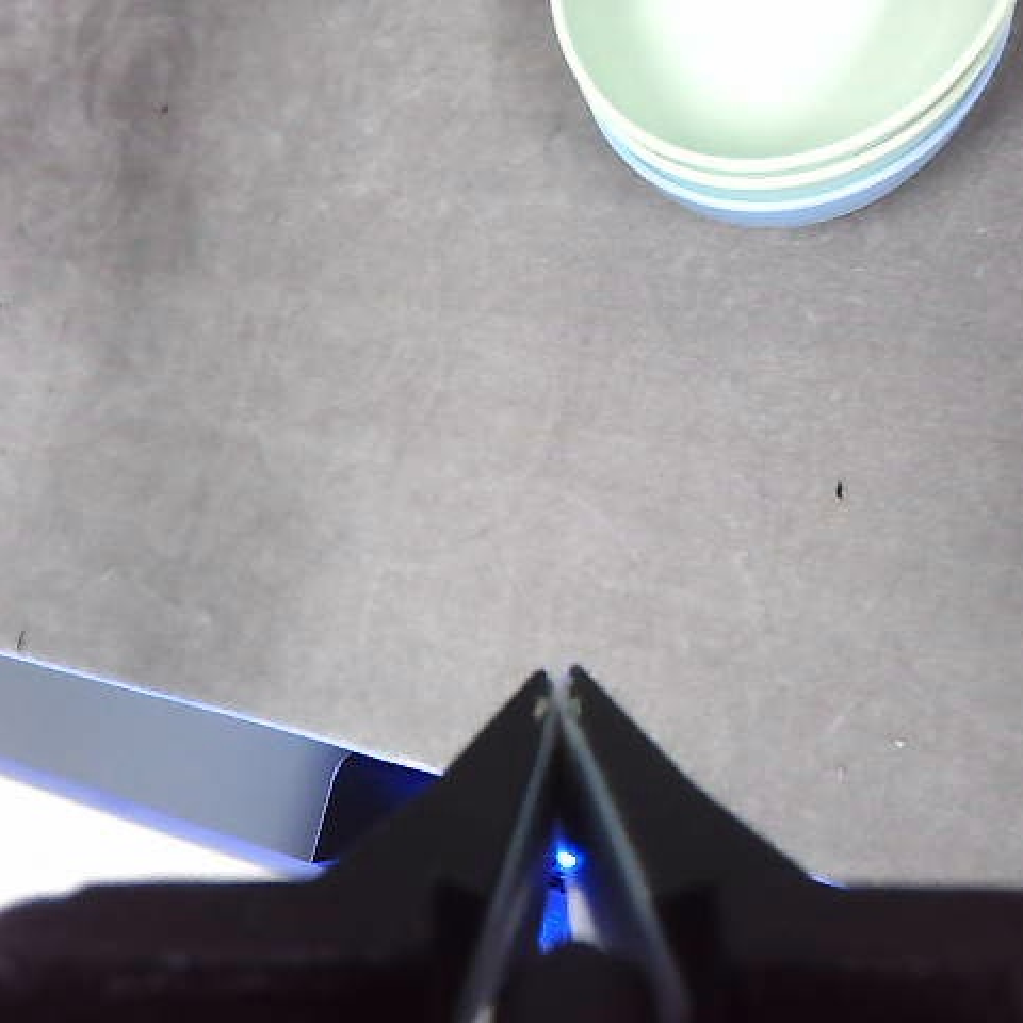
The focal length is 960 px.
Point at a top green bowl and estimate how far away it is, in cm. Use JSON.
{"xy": [740, 86], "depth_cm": 36.2}
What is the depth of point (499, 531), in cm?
36.8
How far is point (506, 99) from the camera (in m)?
0.393
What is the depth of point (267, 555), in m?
0.395
